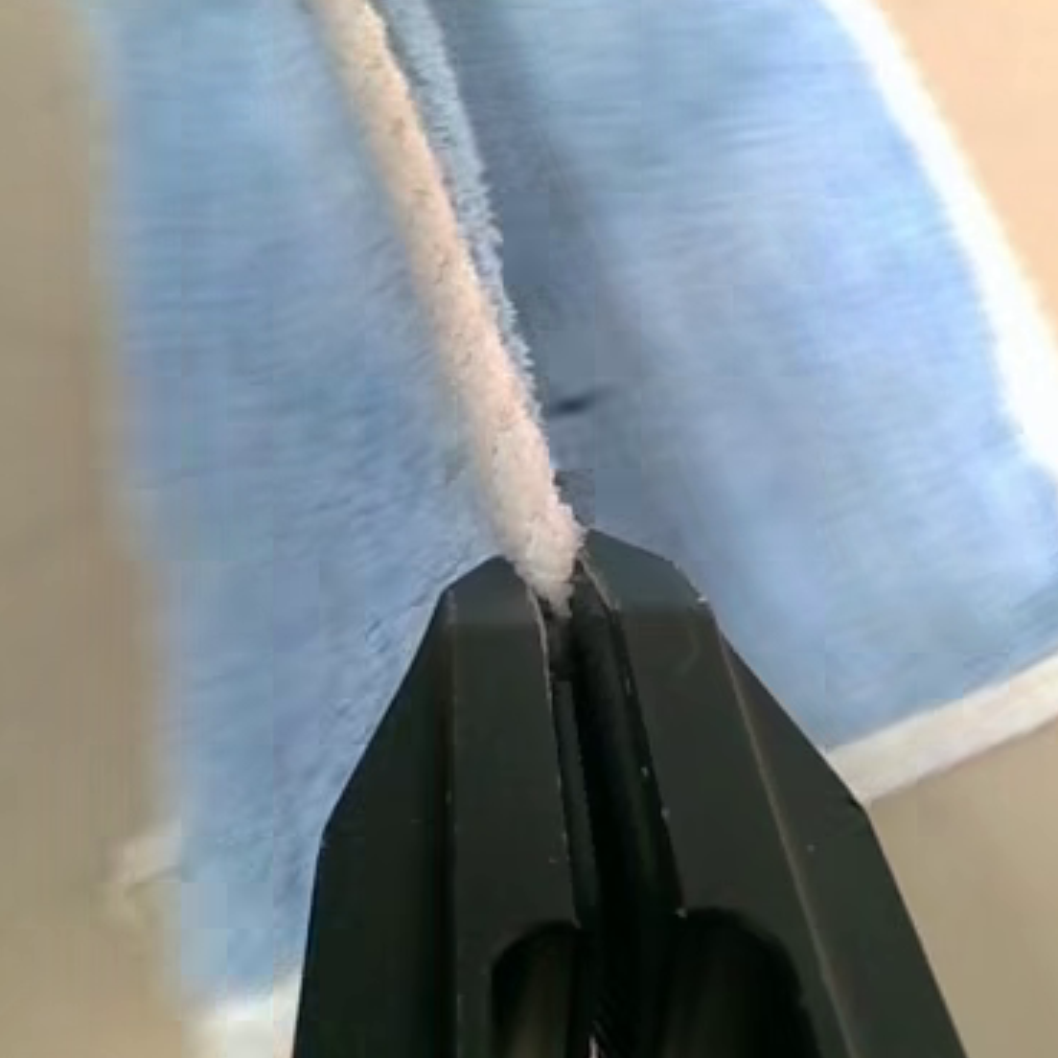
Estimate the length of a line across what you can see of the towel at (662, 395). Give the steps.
Real span ~ 15.0 cm
Edges: (124, 457), (1055, 350)
Span in the image = sqrt((1055 - 124)**2 + (457 - 350)**2) = 937 px
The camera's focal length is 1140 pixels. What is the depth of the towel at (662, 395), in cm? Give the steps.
Depth = focal length * real span / span in the image = 1140 * 15.0 / 937 = 18.2 cm
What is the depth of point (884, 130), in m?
0.200
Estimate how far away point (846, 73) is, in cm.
20.4
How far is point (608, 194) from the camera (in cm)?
18.7
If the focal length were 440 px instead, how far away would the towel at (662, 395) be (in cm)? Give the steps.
Depth = focal length * real span / span in the image = 440 * 15.0 / 937 = 7.0 cm
